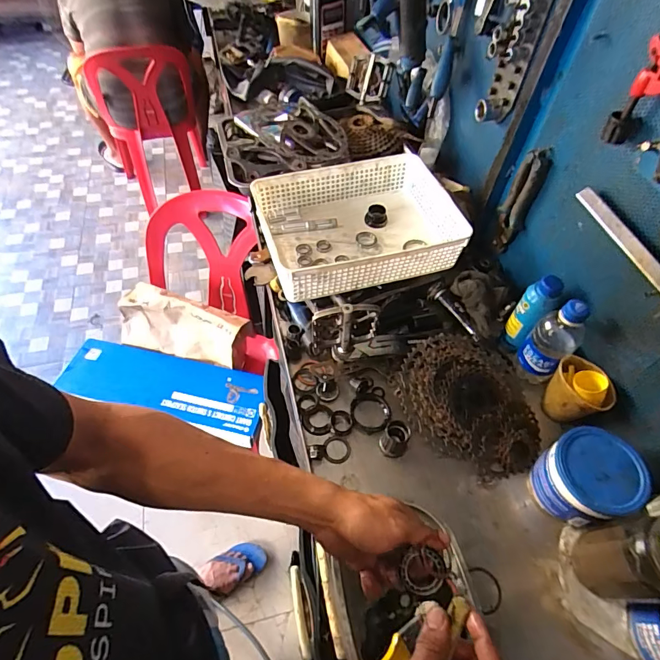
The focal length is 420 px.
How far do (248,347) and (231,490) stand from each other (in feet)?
2.633

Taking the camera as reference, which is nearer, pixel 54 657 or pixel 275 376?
pixel 54 657

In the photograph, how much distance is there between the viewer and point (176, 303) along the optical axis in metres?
1.023

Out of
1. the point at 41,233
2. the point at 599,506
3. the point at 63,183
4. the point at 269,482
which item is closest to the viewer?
the point at 269,482

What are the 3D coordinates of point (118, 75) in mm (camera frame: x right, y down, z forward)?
(-794, -955, 1575)

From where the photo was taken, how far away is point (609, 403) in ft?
1.834

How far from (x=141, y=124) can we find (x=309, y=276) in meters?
1.567

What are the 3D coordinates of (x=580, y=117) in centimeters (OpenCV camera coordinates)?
(33.0, -28.0, 55.3)

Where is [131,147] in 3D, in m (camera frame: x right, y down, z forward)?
(-0.917, -0.843, 1.942)

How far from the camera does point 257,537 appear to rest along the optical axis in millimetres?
1257

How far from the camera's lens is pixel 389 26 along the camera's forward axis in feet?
3.386

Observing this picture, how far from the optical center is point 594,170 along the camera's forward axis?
53.3cm

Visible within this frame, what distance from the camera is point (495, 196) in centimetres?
73.1

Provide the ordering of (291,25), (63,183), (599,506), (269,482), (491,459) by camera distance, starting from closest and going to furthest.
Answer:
1. (269,482)
2. (599,506)
3. (491,459)
4. (291,25)
5. (63,183)

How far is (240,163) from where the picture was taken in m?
0.827

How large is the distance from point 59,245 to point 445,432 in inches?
81.02

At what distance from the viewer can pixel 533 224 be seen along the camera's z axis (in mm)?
672

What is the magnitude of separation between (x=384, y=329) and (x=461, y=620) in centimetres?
44.5

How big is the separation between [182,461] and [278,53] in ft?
4.093

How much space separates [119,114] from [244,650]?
1.962m

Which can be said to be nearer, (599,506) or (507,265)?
(599,506)

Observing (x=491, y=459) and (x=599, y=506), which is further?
(x=491, y=459)

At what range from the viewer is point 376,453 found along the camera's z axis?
23.36 inches
